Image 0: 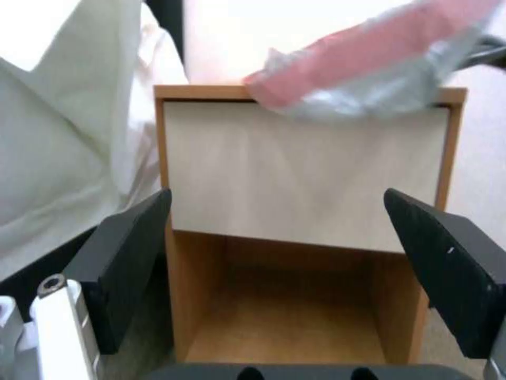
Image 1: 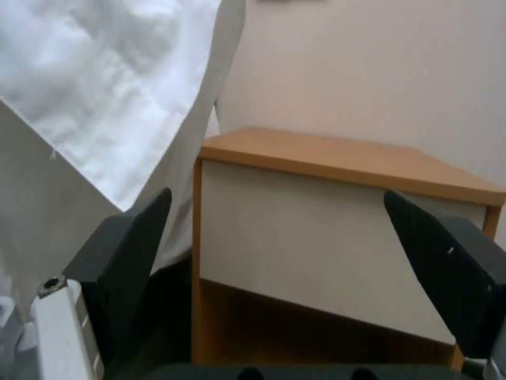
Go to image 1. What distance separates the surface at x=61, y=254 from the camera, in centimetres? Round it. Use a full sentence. The range from the camera to the surface at x=61, y=254 is 18 cm.
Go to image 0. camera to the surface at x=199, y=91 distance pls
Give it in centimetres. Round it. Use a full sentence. The distance from the camera to the surface at x=199, y=91 is 33 cm.
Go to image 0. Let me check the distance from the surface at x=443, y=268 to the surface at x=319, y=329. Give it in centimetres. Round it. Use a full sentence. In the real scene, the surface at x=443, y=268 and the surface at x=319, y=329 are separated by 51 cm, point to point.
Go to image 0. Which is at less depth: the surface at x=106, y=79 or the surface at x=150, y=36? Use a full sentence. Weighing the surface at x=106, y=79 against the surface at x=150, y=36 for camera distance, the nearer is the surface at x=106, y=79.
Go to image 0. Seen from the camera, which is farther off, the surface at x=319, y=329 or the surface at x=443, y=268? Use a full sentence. Out of the surface at x=319, y=329 and the surface at x=443, y=268, the one further from the camera is the surface at x=319, y=329.
